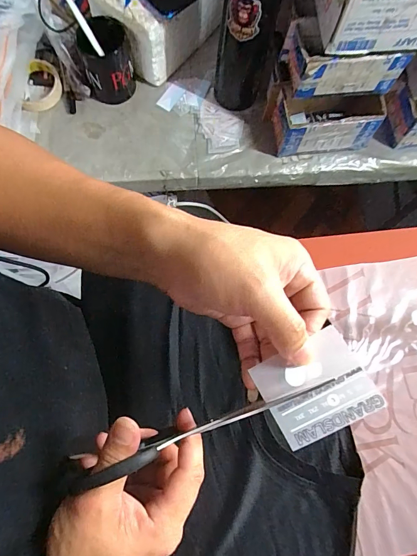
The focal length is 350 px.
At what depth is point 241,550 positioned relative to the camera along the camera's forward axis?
1.121 feet

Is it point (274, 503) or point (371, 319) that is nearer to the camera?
point (274, 503)

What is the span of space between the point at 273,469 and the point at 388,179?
0.55m

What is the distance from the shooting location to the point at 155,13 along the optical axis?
1.880 feet

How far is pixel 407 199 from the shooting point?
97.4 cm

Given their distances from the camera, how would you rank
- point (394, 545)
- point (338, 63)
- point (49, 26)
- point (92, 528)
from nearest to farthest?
1. point (92, 528)
2. point (394, 545)
3. point (338, 63)
4. point (49, 26)

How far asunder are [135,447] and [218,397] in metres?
0.18

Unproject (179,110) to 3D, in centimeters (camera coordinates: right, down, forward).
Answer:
(-5.6, -30.5, 66.6)

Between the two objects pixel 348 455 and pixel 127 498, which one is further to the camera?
pixel 348 455

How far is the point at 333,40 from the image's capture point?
48.2cm

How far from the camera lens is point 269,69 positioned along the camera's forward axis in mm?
633

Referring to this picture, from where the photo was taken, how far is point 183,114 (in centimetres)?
66.6

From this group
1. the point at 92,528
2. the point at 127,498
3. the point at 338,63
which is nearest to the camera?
the point at 92,528

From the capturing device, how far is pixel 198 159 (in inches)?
24.92

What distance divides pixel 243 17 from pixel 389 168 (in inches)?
13.65

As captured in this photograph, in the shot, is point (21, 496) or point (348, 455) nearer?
point (21, 496)

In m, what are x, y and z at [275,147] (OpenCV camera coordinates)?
(0.116, -0.226, 0.640)

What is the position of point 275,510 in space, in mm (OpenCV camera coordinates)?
(70, 246, 355)

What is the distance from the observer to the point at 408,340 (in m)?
0.42

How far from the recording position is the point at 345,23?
0.46 m

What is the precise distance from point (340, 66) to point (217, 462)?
543mm

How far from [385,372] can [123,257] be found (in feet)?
1.10

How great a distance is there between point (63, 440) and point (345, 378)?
0.698 feet
